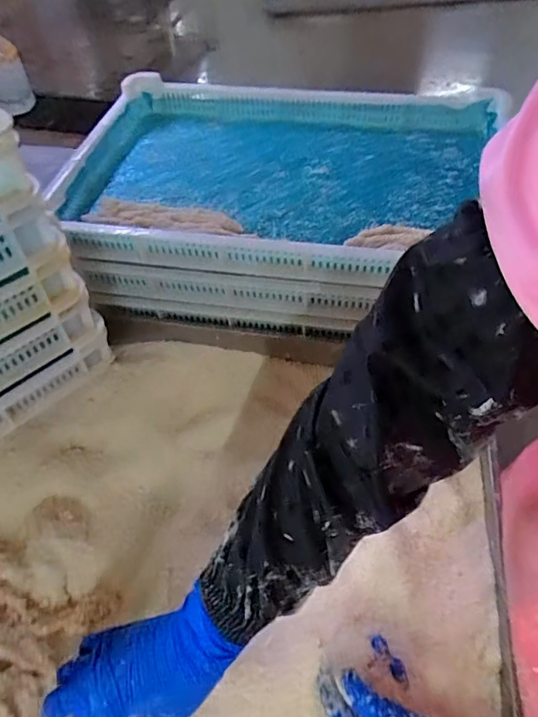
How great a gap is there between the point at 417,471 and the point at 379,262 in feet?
0.915

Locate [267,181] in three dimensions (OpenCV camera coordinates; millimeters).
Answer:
(-2, -245, 688)

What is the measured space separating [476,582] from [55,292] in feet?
1.680

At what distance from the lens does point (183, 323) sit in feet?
2.250

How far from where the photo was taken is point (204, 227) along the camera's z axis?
607 mm

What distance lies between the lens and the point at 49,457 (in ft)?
2.033

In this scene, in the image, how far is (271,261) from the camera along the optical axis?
0.574m

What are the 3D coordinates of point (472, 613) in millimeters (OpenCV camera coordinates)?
(184, 231, 451)

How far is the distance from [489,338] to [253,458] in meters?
0.396

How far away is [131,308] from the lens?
2.235 ft

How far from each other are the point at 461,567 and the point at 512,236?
14.85 inches

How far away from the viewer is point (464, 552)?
0.511 meters

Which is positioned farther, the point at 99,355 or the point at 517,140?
the point at 99,355

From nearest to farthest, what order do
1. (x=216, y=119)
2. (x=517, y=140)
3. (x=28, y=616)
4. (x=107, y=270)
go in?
(x=517, y=140) < (x=28, y=616) < (x=107, y=270) < (x=216, y=119)

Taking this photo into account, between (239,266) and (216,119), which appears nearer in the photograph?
(239,266)

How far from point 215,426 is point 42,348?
0.742ft

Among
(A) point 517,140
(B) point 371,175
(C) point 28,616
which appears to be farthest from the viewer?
(B) point 371,175

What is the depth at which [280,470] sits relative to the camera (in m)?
0.361

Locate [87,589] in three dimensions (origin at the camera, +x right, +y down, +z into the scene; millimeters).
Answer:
(-186, 237, 511)

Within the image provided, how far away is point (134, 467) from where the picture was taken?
622 millimetres

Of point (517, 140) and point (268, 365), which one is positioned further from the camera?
point (268, 365)

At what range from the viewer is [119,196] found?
2.223 feet

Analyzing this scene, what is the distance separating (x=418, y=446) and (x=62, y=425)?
48.7 centimetres
